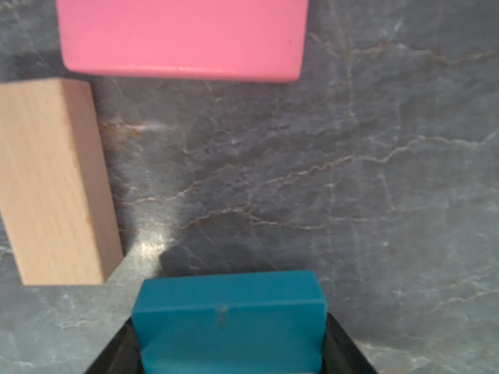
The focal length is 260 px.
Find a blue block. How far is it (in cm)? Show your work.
Position in the image: (226, 325)
Endpoints: (136, 331), (325, 320)
Size in the image = √((325 - 136)² + (331 - 320)²) = 189 px
Actual size ≈ 5.9 cm
Distance = focal length × actual size / size in the image = 260 × 5.9 / 189 = 8.1 cm
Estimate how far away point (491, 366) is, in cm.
9.7
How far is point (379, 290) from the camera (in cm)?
9.2
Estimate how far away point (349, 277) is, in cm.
9.2
